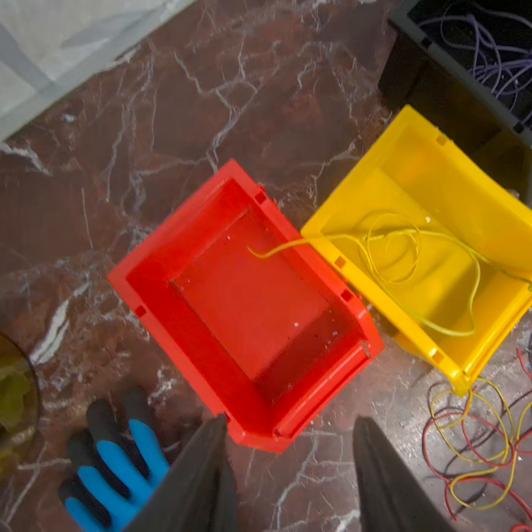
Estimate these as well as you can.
<question>When laying out callouts, which side of the glove, left or right, is nearer the gripper?</question>
<answer>Right</answer>
<question>Which vertical edge of the frame is the closest one to the glove, right or left?</question>
<answer>Left</answer>
